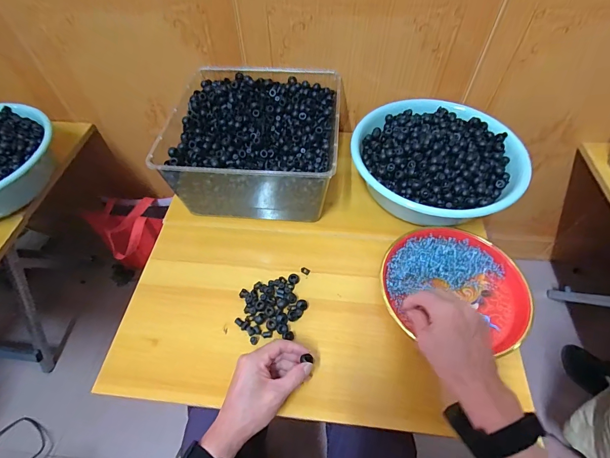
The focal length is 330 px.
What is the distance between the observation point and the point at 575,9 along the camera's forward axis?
1.774 ft

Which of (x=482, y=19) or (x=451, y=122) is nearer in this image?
(x=482, y=19)

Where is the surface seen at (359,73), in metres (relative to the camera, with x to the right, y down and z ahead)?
(0.107, -0.305, 0.661)

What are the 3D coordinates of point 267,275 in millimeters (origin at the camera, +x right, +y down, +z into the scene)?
(-63, 77, 550)

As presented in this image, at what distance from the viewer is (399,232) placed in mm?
618

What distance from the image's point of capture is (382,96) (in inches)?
27.30

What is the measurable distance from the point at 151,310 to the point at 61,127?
0.449m

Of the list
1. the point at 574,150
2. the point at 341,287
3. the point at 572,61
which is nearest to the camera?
the point at 341,287

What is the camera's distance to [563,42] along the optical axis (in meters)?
0.580

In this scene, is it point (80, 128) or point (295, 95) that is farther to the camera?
point (80, 128)

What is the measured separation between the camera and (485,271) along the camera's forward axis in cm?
54.3

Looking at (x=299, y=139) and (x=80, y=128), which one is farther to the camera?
(x=80, y=128)

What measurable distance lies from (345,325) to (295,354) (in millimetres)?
103

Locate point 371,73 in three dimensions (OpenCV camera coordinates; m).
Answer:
(0.129, -0.303, 0.660)

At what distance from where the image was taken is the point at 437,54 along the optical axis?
2.023 ft

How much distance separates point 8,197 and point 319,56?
0.640m

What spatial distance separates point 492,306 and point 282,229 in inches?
14.93

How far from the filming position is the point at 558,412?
33.66 inches

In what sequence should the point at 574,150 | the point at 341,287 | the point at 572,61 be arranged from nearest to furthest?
the point at 341,287, the point at 572,61, the point at 574,150

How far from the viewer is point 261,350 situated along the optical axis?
16.47 inches

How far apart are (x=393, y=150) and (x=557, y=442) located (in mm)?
814

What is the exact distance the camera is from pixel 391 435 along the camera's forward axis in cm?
47.5

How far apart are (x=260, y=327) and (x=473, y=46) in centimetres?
60.2
